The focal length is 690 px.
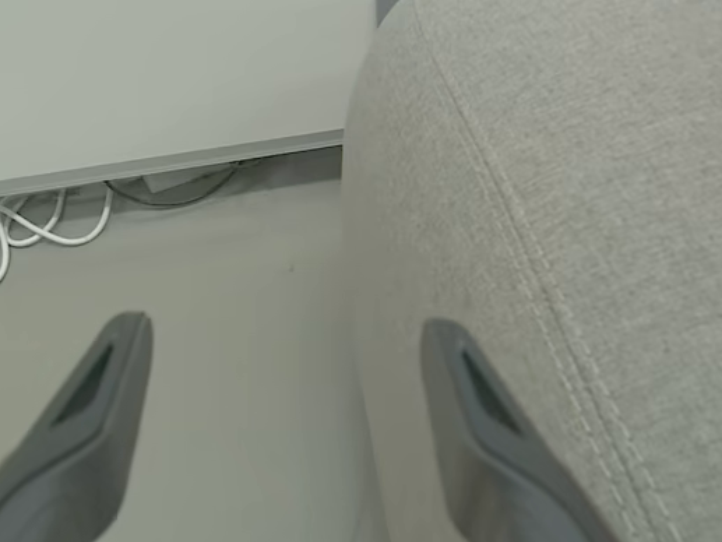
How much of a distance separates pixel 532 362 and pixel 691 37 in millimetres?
156

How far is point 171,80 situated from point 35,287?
264 mm

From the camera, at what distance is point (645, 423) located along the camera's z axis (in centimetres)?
17.2

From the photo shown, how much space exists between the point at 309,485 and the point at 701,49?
402 millimetres

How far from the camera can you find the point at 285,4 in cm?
66.0

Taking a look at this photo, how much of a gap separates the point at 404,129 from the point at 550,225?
0.117 meters

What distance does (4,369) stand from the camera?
2.031 feet

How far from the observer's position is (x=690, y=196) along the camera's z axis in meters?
0.213

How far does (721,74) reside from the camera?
0.253m

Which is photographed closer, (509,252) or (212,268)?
(509,252)

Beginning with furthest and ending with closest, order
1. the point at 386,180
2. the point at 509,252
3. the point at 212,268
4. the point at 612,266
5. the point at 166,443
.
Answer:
the point at 212,268, the point at 166,443, the point at 386,180, the point at 509,252, the point at 612,266

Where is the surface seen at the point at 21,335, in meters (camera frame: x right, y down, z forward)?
(-0.342, 0.065, 0.650)

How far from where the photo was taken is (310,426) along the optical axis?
571mm

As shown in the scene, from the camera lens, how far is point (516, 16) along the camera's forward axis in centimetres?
32.3

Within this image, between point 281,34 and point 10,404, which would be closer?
point 10,404

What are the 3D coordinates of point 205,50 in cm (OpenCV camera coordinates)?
(-15.5, -21.8, 67.2)

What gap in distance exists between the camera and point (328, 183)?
0.826 metres

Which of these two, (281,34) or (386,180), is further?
(281,34)

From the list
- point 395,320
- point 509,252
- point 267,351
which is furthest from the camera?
point 267,351

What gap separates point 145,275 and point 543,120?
1.793ft

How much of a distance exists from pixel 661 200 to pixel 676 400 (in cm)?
6.9

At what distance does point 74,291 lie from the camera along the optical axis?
2.291ft

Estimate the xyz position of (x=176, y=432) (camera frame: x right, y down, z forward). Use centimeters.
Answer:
(-16.0, 13.9, 56.6)
